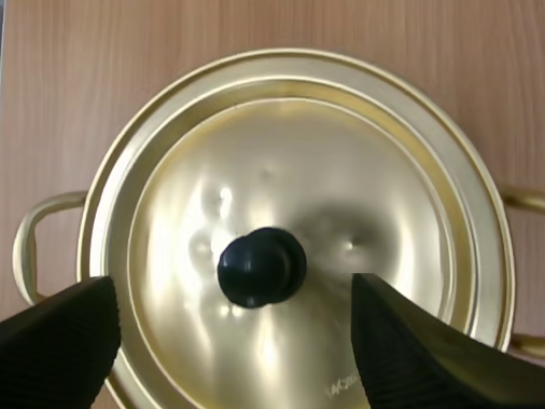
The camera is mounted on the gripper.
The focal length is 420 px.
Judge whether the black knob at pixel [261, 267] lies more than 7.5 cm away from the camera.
yes
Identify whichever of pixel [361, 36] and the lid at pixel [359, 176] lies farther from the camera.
pixel [361, 36]
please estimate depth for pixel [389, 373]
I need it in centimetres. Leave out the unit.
8.8
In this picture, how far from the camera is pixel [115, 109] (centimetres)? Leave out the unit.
27.2
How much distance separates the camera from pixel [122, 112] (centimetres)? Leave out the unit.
27.1
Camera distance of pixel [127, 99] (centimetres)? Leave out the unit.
27.0
